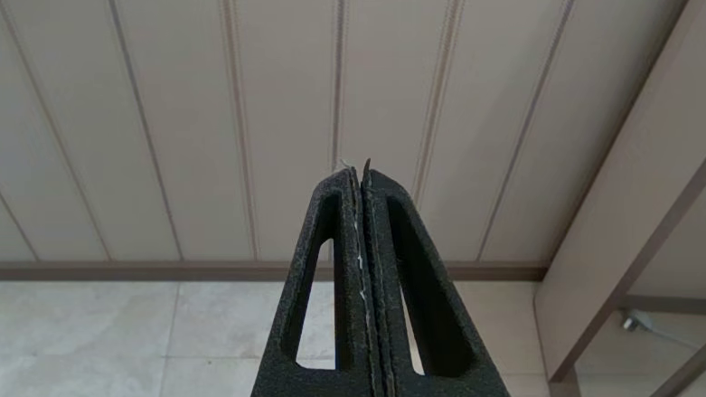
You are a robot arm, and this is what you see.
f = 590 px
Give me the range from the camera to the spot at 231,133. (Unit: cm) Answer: 75.5
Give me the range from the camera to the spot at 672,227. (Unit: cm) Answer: 63.4
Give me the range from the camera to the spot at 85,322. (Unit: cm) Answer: 90.6
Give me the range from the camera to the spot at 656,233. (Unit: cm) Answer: 64.3
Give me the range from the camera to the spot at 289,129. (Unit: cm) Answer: 75.9
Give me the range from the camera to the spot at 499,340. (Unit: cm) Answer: 95.4
